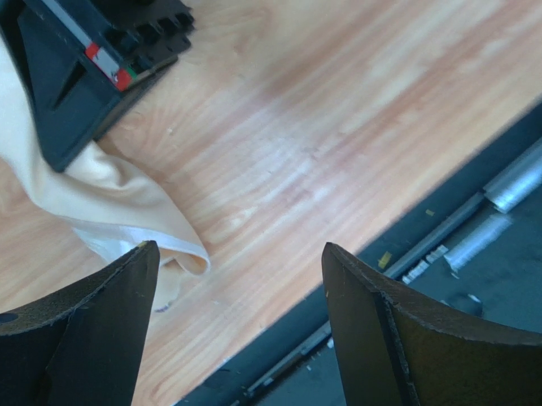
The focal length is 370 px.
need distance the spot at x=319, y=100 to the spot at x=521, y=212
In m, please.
Around 0.178 m.
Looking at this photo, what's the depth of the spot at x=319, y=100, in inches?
Depth: 9.8 in.
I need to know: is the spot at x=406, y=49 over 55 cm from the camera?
nope
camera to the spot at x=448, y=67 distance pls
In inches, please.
Somewhere near 10.5 in.
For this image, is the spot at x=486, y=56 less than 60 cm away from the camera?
yep
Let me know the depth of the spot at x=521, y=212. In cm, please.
It's 29.0 cm away.
